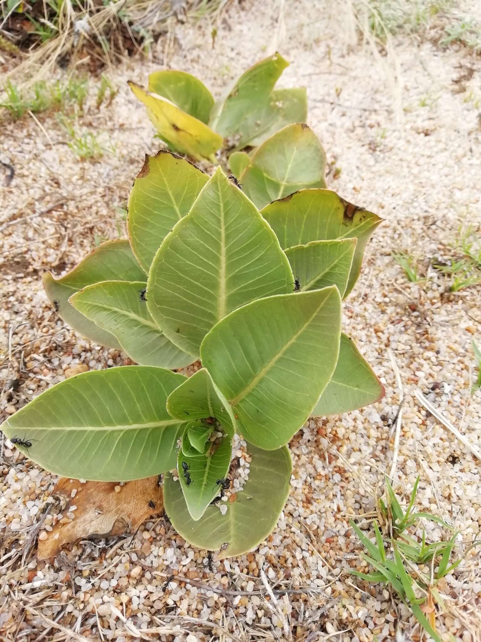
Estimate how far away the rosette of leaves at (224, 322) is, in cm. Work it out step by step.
Endpoints: (311, 130), (35, 463)
Real span ~ 23.2 cm
Apparent span = sqrt((311 - 35)**2 + (463 - 130)**2) = 433 px
Focal length ~ 490 px
Distance from the camera = focal length * real span / apparent span = 490 * 23.2 / 433 = 26.3 cm
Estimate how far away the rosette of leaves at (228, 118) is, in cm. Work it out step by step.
Endpoints: (149, 118), (305, 94)
Real span ~ 15.3 cm
Apparent span = sqrt((305 - 149)**2 + (118 - 94)**2) = 158 px
Distance from the camera = focal length * real span / apparent span = 490 * 15.3 / 158 = 47.4 cm
